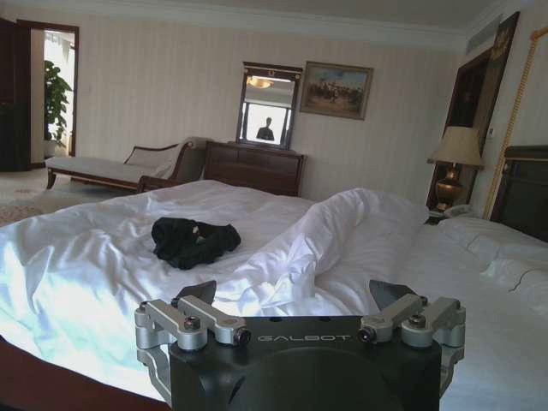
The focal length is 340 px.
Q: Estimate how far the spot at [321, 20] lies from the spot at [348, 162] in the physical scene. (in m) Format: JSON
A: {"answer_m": 1.67}
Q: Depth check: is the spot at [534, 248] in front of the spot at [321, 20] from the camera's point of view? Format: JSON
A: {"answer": true}
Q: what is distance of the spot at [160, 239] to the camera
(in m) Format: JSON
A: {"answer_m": 0.98}
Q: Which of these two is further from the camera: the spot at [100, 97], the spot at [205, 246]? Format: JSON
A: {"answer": "spot at [100, 97]"}
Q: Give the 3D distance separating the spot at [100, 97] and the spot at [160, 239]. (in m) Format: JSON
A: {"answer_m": 4.30}
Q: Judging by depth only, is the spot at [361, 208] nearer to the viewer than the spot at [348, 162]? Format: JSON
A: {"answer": true}
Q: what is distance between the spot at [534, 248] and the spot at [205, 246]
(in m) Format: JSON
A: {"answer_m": 1.52}
